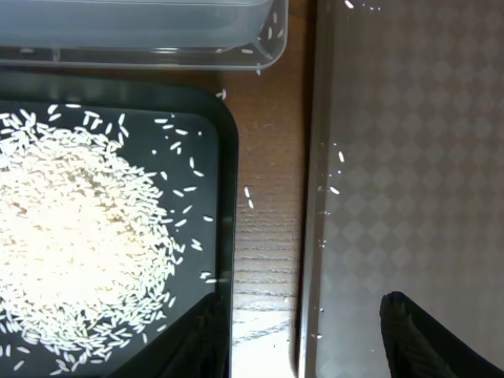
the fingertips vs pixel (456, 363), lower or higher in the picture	higher
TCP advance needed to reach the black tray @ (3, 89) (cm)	10.6
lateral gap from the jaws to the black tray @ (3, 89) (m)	left by 0.152
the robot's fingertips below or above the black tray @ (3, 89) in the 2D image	below
